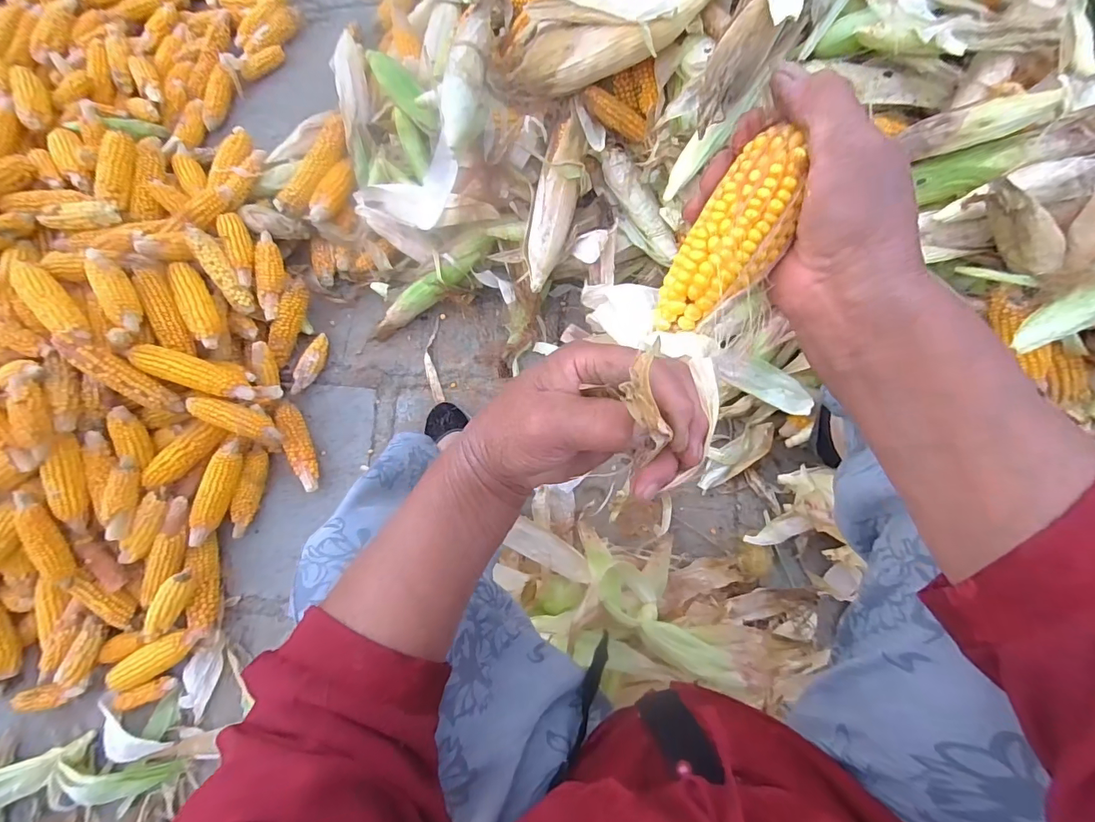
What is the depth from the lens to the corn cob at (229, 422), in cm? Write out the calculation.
Opposite edges: (185, 401), (281, 436)
Actual span across the view: about 16.5 cm
Apparent span = sqrt((281 - 185)^2 + (436 - 401)^2) = 102 px
Focal length: about 460 px
Depth = focal length * actual span / apparent span = 460 * 16.5 / 102 = 74.4 cm
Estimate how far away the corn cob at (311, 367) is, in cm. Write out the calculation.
Opposite edges: (327, 337), (290, 393)
Actual span across the view: about 12.0 cm
Apparent span = sqrt((327 - 290)^2 + (393 - 337)^2) = 67 px
Depth = focal length * actual span / apparent span = 460 * 12.0 / 67 = 82.4 cm
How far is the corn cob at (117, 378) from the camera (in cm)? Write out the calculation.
Opposite edges: (56, 335), (182, 412)
Actual span across the view: about 22.6 cm
Apparent span = sqrt((182 - 56)^2 + (412 - 335)^2) = 148 px
Depth = focal length * actual span / apparent span = 460 * 22.6 / 148 = 70.2 cm
